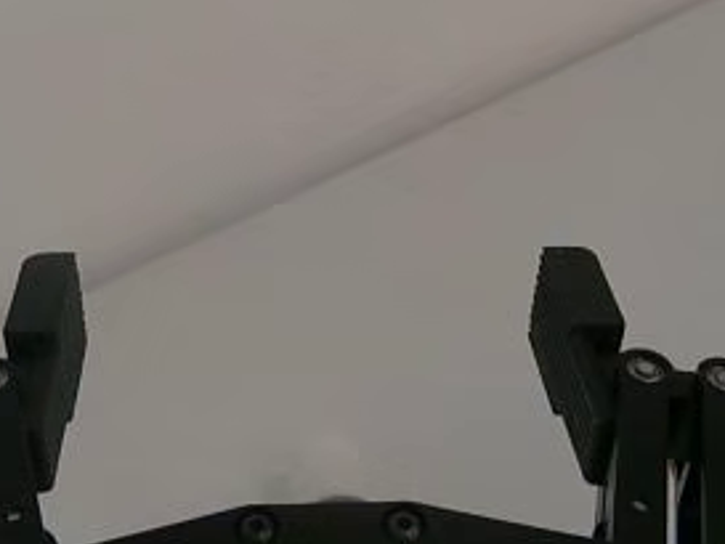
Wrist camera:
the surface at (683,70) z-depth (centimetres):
48.5
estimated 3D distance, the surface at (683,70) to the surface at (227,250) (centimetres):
22.5
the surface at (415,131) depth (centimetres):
48.9
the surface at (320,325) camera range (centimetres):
39.5
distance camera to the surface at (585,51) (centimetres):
51.8
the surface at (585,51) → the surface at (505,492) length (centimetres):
27.8
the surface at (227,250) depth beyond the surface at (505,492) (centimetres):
13.2
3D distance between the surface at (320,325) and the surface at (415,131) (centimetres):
13.3
